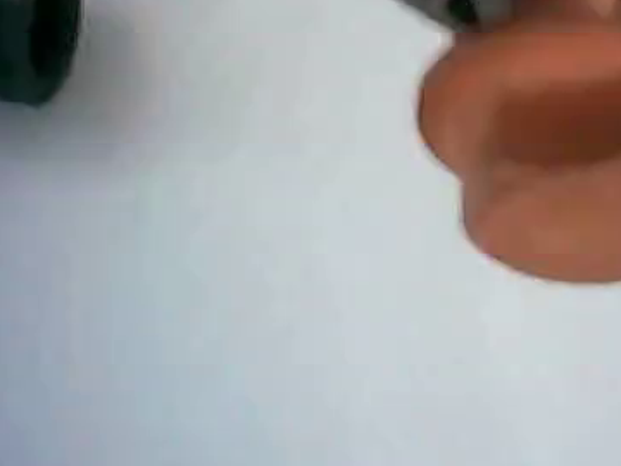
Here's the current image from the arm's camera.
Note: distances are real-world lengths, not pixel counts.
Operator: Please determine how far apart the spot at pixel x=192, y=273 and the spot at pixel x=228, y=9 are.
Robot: 7.0cm or so.
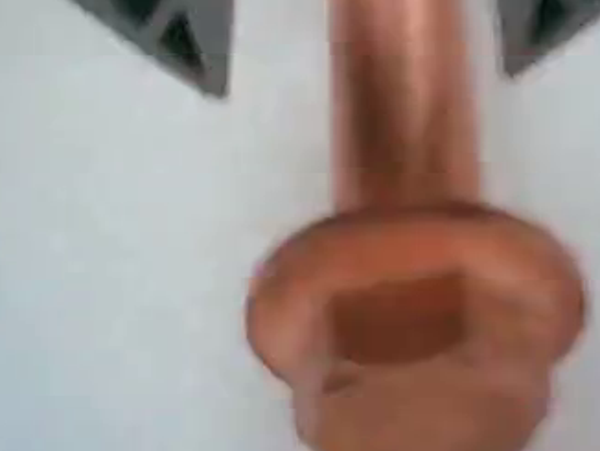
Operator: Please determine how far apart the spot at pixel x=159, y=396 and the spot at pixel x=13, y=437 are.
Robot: 3.1cm or so.
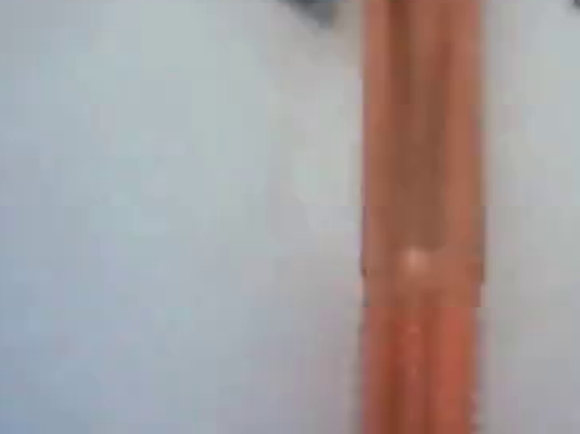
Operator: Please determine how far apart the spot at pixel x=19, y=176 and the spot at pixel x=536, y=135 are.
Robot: 10.7cm or so.
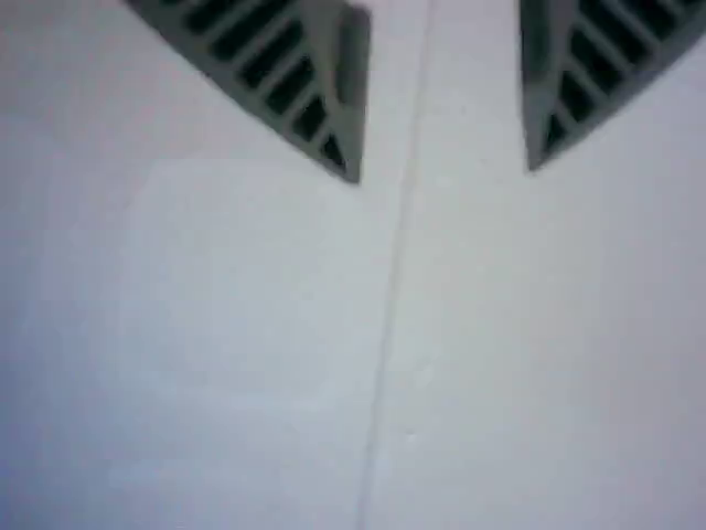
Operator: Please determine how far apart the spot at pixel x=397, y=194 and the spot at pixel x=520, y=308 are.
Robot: 8.0cm or so.
